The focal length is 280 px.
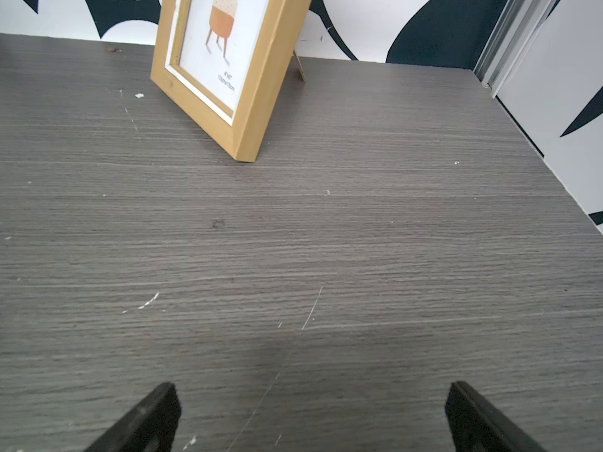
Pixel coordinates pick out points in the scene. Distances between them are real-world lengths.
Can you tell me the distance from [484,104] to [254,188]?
309 millimetres

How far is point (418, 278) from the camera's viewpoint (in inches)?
6.84

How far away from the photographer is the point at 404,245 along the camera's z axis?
0.190 m

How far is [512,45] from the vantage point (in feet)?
1.183

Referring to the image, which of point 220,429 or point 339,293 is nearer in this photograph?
point 220,429

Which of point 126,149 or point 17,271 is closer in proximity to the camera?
point 17,271

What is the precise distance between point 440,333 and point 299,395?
0.282ft

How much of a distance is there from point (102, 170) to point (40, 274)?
0.082 m

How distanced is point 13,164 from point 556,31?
1.797ft

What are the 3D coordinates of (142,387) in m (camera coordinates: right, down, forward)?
(-0.073, 0.070, 0.132)

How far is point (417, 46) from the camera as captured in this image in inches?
15.01

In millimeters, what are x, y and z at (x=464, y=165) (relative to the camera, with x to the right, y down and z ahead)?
(151, -52, 250)

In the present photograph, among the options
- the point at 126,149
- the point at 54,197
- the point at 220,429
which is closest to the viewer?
the point at 220,429

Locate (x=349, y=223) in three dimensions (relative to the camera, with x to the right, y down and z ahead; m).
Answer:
(0.035, -0.001, 0.198)

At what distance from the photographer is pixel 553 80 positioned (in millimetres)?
324

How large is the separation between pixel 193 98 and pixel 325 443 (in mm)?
245

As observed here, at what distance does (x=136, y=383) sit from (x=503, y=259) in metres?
0.232

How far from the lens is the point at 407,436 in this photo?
0.399 feet

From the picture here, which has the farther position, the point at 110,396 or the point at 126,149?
the point at 126,149

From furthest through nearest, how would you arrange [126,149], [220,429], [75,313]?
[126,149]
[75,313]
[220,429]

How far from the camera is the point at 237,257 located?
17.6cm

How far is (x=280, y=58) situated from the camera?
0.622ft

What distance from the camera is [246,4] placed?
0.202 meters
